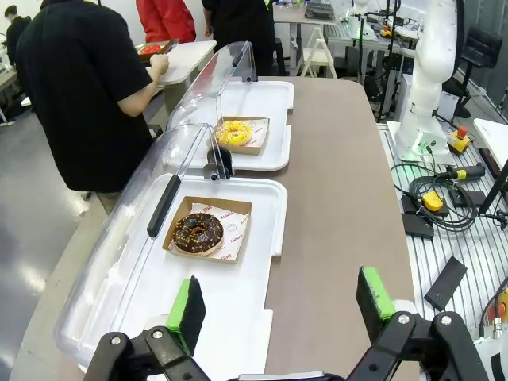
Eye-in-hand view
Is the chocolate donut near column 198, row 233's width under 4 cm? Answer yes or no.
No.
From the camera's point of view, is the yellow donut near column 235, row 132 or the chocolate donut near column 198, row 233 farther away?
The yellow donut.
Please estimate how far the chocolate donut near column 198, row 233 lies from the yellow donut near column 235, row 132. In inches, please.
12.2 in.
